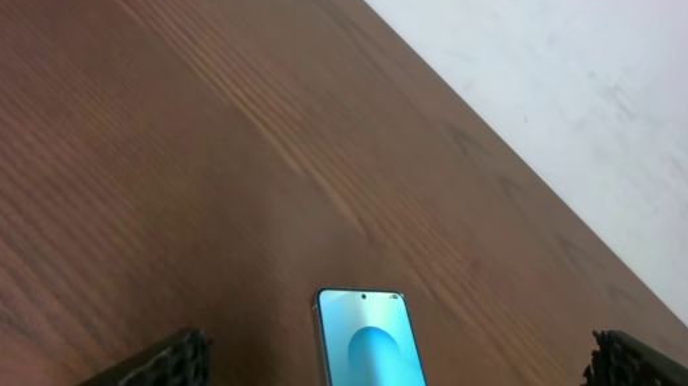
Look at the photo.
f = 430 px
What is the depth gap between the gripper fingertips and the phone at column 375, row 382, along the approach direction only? 105 millimetres
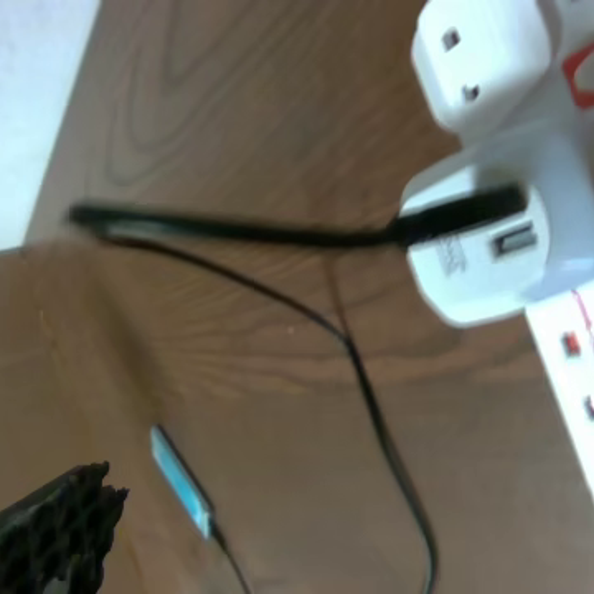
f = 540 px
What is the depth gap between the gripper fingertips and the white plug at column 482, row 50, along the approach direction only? 106 millimetres
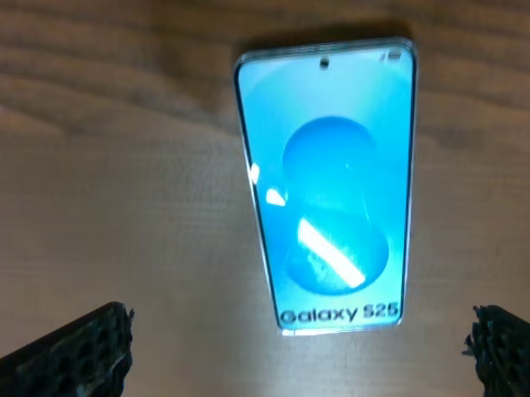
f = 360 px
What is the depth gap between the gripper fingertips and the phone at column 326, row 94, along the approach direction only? 71 millimetres
